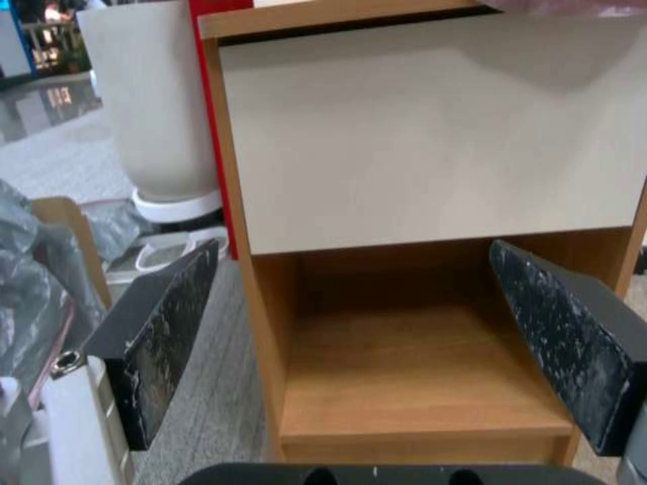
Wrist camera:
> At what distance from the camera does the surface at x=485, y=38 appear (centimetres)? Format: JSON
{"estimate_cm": 24.4}
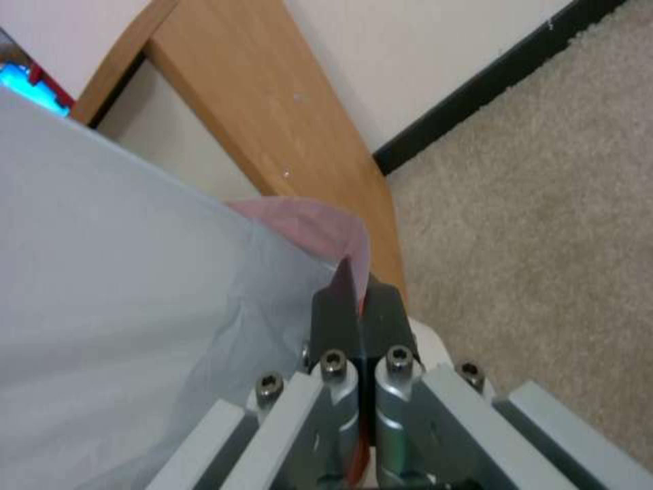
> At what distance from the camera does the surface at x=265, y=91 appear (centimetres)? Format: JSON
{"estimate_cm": 36.5}
